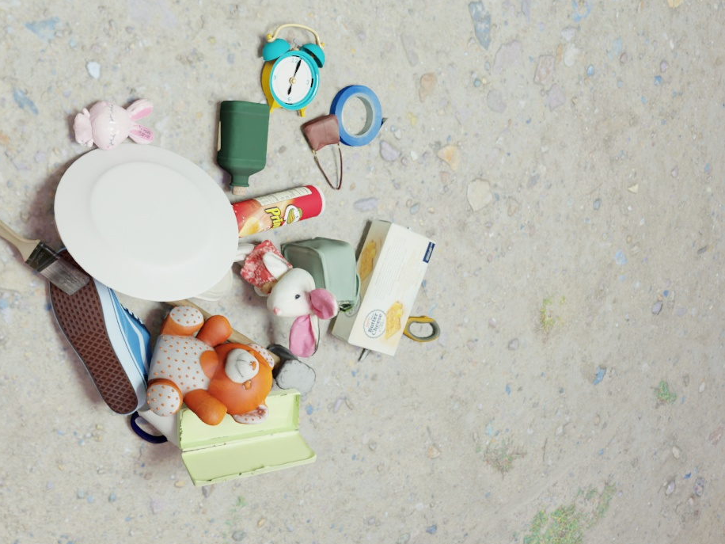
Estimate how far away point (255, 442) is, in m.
1.010
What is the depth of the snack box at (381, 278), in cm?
120.1
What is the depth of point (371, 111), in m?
1.141
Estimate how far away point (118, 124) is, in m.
0.930
